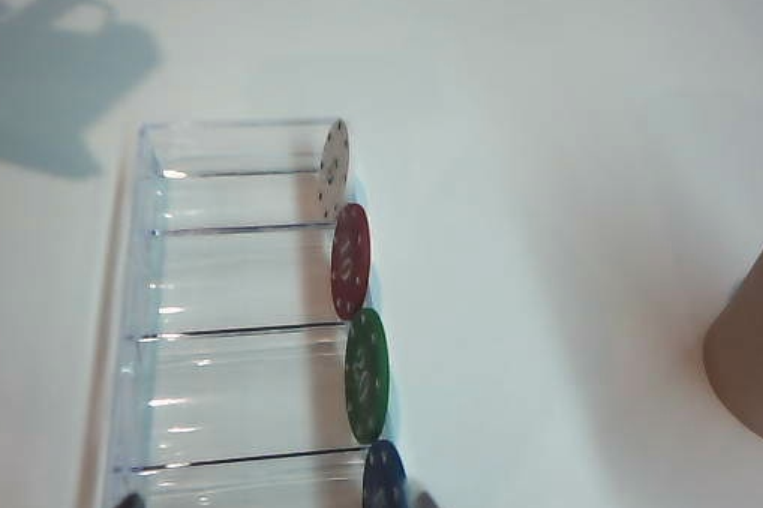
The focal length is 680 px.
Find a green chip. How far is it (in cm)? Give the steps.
Pixel: (368, 355)
Edges: (367, 307), (367, 442)
Apparent span = 442 − 307 = 135 px
True span ≈ 3.7 cm
Distance = focal length × true span / apparent span = 680 × 3.7 / 135 = 18.6 cm
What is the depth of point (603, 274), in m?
0.251
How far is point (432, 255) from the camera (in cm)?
25.1
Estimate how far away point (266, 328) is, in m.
0.224
